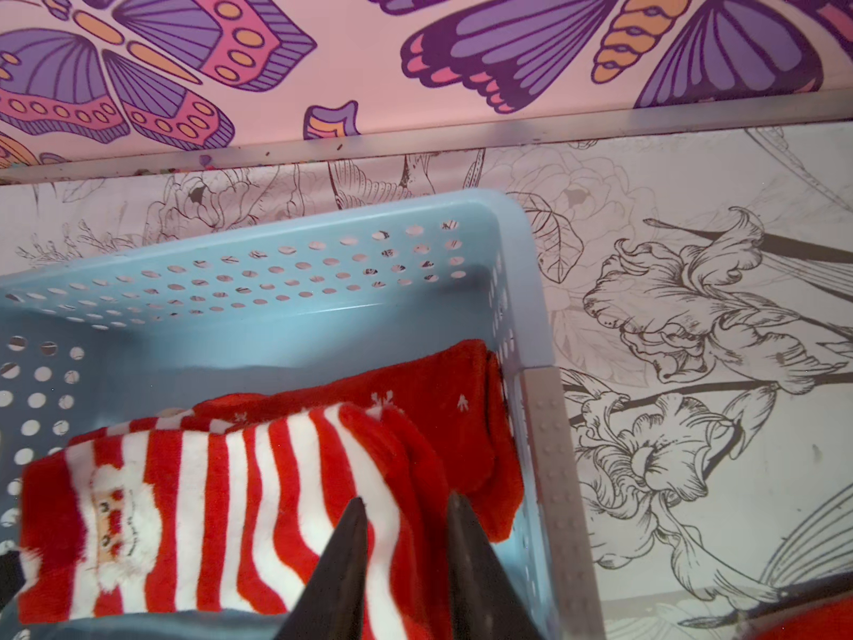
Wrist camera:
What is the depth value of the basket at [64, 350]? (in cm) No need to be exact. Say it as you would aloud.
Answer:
Twenty-two centimetres.
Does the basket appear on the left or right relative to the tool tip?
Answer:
Left.
